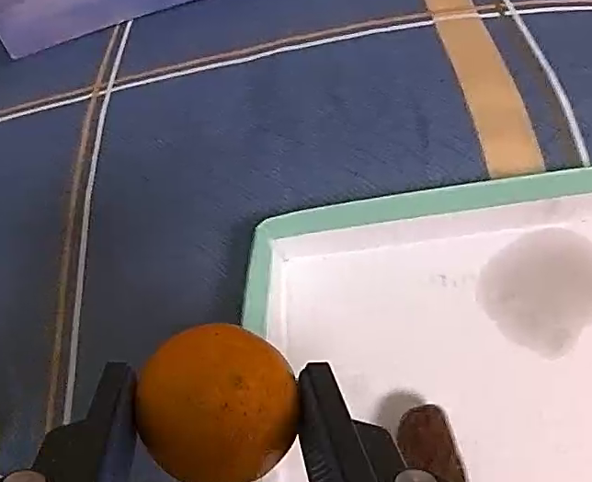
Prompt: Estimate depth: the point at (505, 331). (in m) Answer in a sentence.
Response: The distance from the camera to the point at (505, 331) is 0.20 m.

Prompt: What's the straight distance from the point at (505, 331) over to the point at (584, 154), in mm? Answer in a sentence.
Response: The point at (505, 331) and the point at (584, 154) sit about 87 mm from each other.

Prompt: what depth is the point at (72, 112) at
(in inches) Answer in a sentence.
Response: The camera sees the point at (72, 112) at a depth of 12 in.

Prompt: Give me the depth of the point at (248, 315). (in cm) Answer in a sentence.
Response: The distance between the lens and the point at (248, 315) is 20 cm.

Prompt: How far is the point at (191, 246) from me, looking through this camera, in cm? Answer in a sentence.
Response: Measured from the camera, the point at (191, 246) is 25 cm away.

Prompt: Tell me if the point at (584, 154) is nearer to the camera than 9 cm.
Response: no

